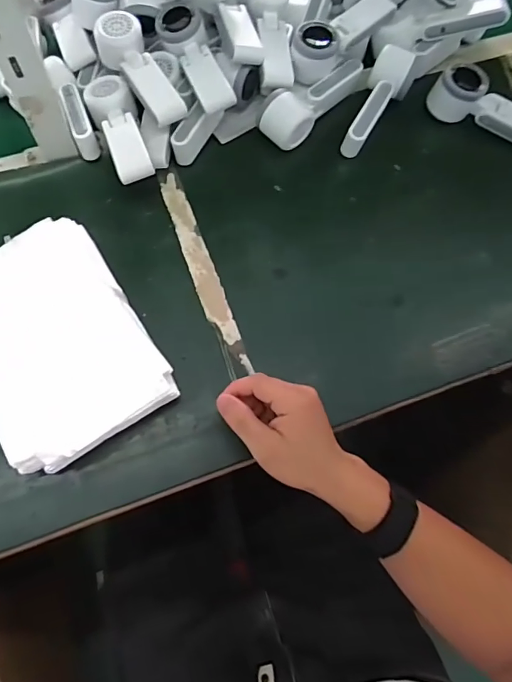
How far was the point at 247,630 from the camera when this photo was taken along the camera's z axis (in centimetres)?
55.1

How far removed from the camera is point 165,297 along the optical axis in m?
0.505

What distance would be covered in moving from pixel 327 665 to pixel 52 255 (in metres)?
0.531

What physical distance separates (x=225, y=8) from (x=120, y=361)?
1.492ft

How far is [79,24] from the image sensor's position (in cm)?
55.7

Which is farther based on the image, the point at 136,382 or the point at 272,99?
the point at 272,99

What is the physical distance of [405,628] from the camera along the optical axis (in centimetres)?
55.8

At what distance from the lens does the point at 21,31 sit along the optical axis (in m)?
0.394

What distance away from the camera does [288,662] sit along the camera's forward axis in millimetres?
537

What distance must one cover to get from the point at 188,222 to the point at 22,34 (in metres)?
0.245

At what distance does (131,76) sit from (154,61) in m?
0.034

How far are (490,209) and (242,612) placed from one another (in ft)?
2.135

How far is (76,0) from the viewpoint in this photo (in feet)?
1.771

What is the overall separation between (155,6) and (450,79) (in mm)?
378

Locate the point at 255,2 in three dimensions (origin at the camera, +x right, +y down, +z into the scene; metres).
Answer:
(-0.001, -0.437, 0.552)

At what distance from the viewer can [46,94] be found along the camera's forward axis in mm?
460

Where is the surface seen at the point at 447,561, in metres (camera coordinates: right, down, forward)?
(0.160, 0.183, 0.432)

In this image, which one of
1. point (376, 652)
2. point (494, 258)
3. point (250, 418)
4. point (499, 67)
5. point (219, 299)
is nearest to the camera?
point (250, 418)

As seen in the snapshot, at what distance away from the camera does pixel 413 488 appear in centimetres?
118.7

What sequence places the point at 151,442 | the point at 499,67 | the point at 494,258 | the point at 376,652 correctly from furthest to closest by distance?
the point at 494,258
the point at 499,67
the point at 376,652
the point at 151,442

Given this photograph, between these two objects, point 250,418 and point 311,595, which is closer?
point 250,418

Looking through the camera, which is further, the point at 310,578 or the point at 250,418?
the point at 310,578

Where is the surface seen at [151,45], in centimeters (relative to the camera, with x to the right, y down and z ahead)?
(-14.1, -39.9, 57.6)
